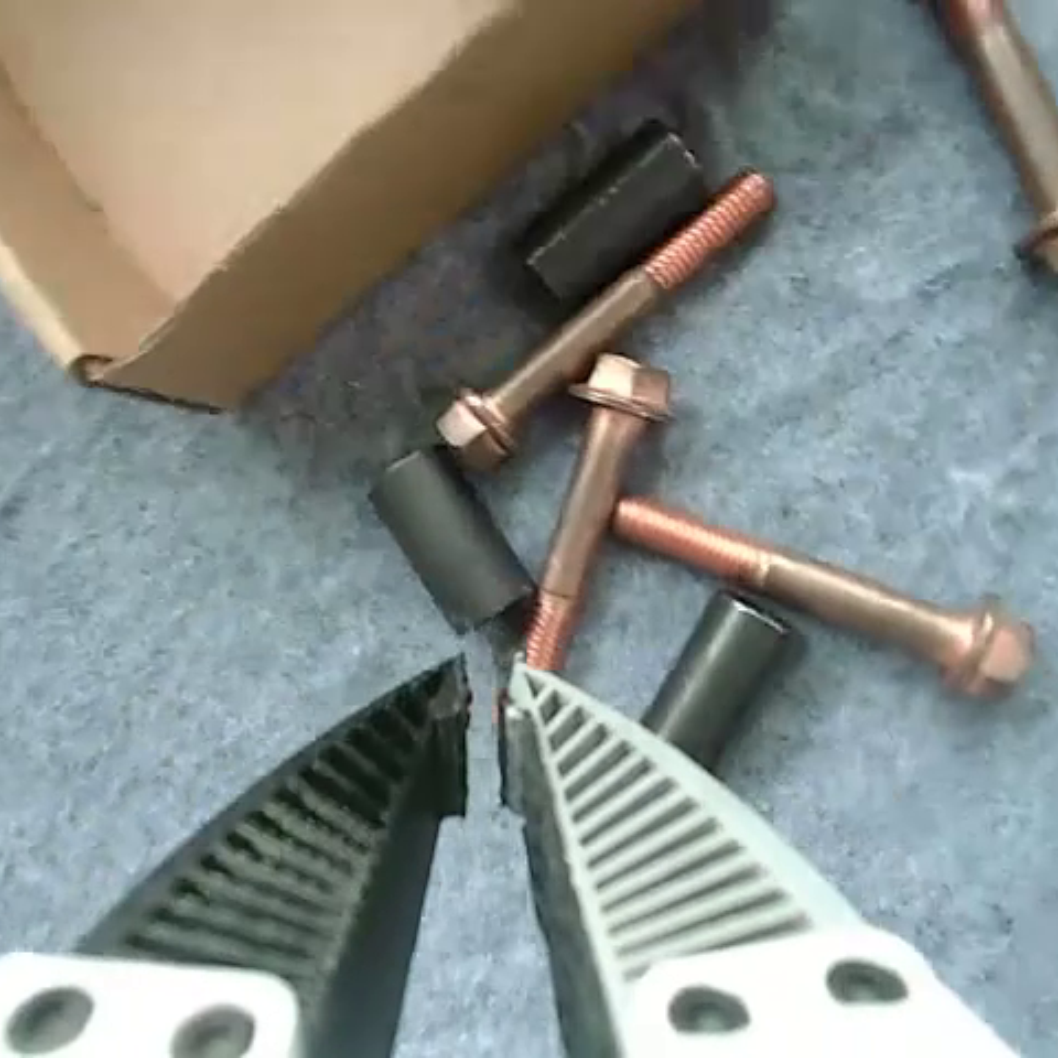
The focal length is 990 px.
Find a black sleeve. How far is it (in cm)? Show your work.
Pixel: (450, 536)
Edges: (397, 459), (501, 615)
Size in pixels = sqrt((501 - 397)^2 + (615 - 459)^2) = 187 px
Real size ≈ 3.5 cm
Distance from the camera = focal length * real size / size in pixels = 990 * 3.5 / 187 = 18.5 cm
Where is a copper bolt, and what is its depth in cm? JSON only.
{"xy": [583, 497], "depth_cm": 18.5}
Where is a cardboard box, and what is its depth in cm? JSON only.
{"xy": [265, 155], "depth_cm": 20.8}
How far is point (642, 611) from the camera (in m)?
0.19
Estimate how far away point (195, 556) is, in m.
0.21
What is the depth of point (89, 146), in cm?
21.7
